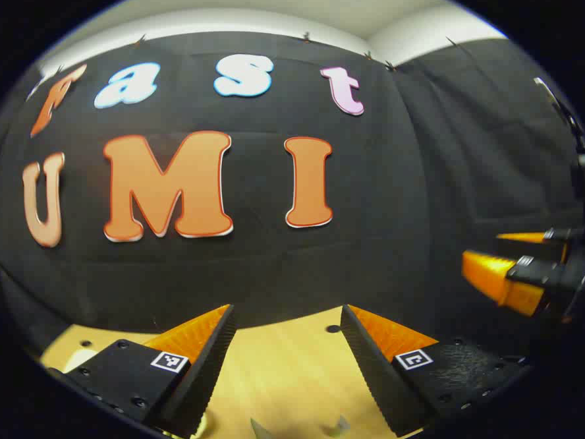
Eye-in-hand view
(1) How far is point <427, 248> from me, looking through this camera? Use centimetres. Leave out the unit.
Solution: 52.4
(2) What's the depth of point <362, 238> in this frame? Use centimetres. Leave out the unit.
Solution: 52.7
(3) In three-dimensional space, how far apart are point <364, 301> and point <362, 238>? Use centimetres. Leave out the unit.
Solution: 21.0
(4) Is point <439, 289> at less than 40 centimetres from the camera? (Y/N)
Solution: N
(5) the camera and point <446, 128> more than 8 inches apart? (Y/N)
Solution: Y
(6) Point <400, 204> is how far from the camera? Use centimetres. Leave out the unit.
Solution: 52.2
